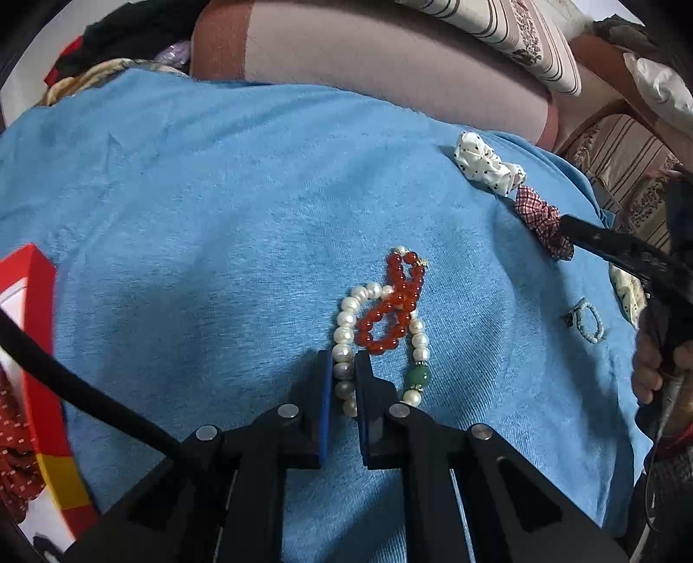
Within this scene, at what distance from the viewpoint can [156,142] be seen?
0.17 meters

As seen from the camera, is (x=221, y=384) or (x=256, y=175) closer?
(x=221, y=384)

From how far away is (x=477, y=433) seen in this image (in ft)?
0.21

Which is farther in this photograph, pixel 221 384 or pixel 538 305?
pixel 538 305

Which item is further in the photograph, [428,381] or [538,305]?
[538,305]

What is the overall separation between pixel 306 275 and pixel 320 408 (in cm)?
7.7

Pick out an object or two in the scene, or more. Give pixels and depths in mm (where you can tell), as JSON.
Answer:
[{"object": "red box", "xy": [40, 303]}, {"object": "small bead ring", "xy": [586, 321]}, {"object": "pearl bracelet", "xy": [342, 321]}, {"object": "blue blanket", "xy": [194, 217], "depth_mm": 141}, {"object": "red bead bracelet", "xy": [390, 312]}]

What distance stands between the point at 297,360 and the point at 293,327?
0.02 metres

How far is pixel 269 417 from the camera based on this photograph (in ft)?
0.24

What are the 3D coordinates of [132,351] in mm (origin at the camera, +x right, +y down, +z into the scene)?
(-103, 30, 96)

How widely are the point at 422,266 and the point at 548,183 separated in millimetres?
407

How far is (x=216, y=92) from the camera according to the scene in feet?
0.79

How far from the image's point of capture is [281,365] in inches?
4.58

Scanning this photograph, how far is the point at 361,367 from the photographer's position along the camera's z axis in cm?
10.7

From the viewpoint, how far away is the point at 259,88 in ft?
0.85

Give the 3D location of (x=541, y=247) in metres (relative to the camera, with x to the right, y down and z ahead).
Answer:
(0.210, -0.046, 0.223)

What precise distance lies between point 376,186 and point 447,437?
17.8 centimetres

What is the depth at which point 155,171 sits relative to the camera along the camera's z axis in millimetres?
152
